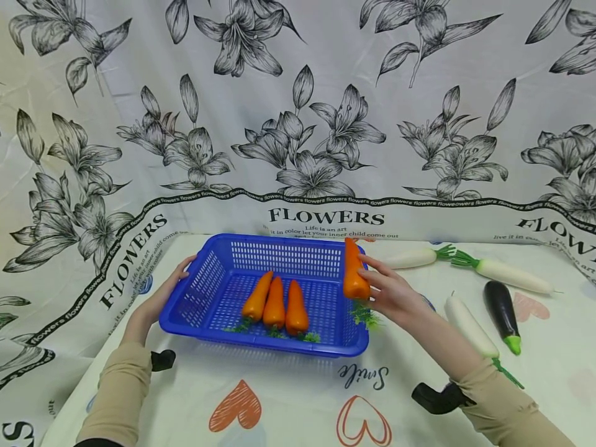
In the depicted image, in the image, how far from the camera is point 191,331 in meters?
0.461

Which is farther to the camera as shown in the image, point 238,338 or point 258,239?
point 258,239

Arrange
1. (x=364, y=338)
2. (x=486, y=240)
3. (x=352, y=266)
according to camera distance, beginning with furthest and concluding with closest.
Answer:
(x=486, y=240) > (x=352, y=266) > (x=364, y=338)

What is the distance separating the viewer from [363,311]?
40.8 cm

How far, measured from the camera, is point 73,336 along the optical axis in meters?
0.511

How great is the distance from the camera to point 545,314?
0.594 m

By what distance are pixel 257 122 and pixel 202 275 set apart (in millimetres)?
367

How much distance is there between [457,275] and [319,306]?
33.0 cm

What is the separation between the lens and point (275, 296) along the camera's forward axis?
1.980ft

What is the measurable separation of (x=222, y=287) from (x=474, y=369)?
48.5cm

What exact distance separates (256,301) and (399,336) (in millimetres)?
279

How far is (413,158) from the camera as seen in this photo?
2.034ft

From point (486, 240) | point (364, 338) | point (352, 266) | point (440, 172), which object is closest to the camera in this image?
point (364, 338)

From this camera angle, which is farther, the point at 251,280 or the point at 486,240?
the point at 486,240

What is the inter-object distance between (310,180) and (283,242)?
6.74 inches

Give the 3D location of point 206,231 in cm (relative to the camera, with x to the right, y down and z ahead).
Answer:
(-26.0, 2.4, 82.2)

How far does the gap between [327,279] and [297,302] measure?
0.121 metres

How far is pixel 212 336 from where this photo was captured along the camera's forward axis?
1.493 feet

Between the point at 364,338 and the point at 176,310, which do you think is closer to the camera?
the point at 364,338

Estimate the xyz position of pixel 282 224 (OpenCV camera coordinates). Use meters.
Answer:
(-0.044, 0.003, 0.793)

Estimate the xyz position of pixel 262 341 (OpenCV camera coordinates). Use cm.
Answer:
(-5.4, 20.3, 44.9)

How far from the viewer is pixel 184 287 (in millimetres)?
537

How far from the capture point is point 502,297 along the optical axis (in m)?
0.592
